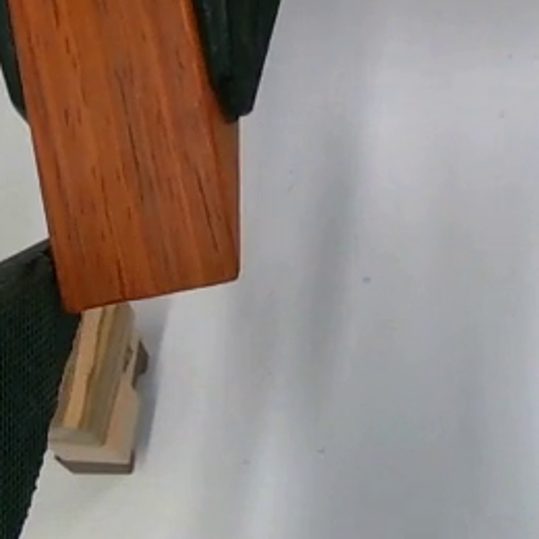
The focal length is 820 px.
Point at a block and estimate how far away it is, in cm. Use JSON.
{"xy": [135, 146], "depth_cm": 13.2}
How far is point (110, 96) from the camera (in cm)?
13.3
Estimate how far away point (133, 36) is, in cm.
13.2
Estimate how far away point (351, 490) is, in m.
0.39
